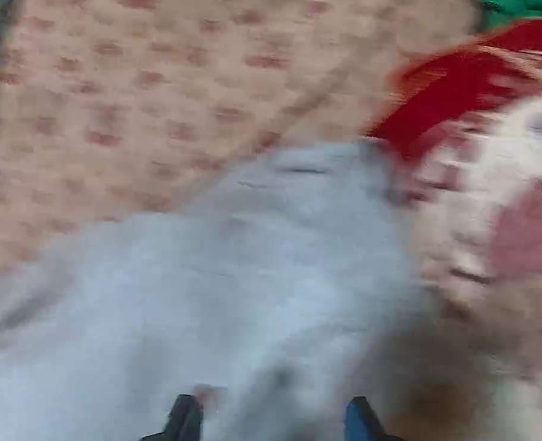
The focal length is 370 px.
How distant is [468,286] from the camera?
0.255 metres

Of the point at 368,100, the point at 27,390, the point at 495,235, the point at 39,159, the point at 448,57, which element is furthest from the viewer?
the point at 39,159

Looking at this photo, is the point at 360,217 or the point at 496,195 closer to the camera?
the point at 496,195

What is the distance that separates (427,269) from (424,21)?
359 mm

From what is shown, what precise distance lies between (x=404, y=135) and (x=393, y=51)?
0.141 m

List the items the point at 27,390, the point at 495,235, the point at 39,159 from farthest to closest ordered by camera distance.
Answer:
the point at 39,159 → the point at 27,390 → the point at 495,235

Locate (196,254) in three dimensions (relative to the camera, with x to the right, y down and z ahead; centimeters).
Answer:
(-6.7, 2.9, 32.5)

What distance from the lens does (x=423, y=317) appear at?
25.4 cm

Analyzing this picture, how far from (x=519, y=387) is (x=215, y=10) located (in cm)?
55.5

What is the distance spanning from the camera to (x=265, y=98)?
18.46 inches

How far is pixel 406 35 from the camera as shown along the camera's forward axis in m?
0.430

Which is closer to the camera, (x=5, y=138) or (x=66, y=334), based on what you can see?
(x=66, y=334)

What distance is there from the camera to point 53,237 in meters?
0.522

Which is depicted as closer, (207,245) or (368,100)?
(207,245)

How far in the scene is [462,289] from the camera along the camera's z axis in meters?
0.258

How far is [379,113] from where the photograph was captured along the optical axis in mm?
430

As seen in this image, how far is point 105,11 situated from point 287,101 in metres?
0.320

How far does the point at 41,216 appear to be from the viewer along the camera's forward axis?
52.2cm

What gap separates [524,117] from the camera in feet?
0.823

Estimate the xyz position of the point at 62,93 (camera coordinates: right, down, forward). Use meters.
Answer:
(-0.320, -0.219, 0.492)

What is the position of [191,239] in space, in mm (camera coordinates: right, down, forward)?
(-78, 17, 361)

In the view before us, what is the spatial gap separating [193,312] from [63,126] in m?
0.418

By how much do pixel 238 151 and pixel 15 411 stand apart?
0.404m
